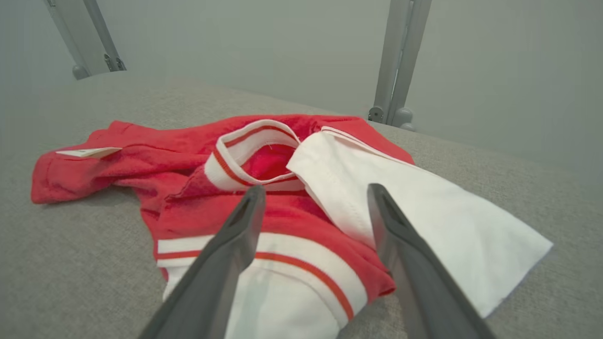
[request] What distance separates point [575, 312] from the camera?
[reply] 5.8 inches.
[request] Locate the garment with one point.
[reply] [180, 157]
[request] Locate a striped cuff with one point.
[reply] [307, 251]
